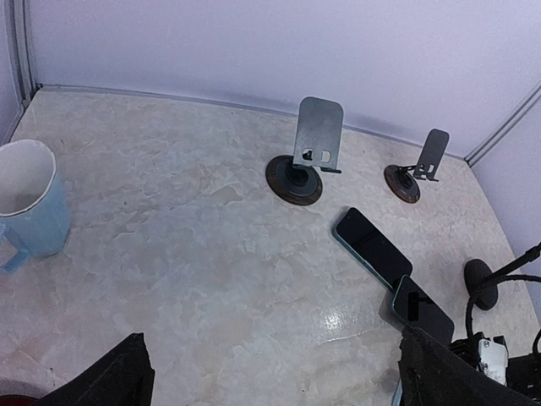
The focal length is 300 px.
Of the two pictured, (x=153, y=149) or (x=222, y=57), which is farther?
(x=222, y=57)

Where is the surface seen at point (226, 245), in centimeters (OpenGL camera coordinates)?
(-5.4, -5.1, -35.6)

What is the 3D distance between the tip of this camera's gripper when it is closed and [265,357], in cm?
23.1

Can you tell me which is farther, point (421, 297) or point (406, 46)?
point (406, 46)

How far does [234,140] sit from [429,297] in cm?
40.9

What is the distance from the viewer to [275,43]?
44.5cm

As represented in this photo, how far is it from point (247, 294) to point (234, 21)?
39.1 centimetres

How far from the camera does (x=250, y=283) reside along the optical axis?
1.114 feet

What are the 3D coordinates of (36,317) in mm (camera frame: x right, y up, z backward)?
(-239, -116, -222)

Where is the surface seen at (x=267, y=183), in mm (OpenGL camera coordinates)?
(-6, 30, -437)

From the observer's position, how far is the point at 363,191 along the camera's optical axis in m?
0.508

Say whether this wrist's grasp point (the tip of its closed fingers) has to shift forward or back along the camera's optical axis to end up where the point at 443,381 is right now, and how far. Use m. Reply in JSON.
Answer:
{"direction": "back", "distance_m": 0.031}

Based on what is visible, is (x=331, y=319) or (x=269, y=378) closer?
(x=269, y=378)

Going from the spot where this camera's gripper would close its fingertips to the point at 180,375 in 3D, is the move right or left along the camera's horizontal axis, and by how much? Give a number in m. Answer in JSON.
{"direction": "left", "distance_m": 0.091}

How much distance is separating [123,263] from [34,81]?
1.268 feet

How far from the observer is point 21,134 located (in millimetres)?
322

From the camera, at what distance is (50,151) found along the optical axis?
0.695 ft

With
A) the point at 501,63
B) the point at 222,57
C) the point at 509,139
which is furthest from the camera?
the point at 509,139

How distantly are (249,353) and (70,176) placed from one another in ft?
1.006

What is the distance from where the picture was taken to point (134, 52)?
0.405 meters

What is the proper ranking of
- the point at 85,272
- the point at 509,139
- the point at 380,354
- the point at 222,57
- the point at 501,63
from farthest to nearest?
the point at 509,139
the point at 501,63
the point at 222,57
the point at 380,354
the point at 85,272

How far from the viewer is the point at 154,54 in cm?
41.8

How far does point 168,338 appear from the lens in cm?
27.0

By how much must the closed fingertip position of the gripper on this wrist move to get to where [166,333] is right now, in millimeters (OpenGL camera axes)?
(-108, -81, -178)

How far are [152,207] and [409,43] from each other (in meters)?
0.527

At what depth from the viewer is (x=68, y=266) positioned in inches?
10.51

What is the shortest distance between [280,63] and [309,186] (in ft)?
0.733
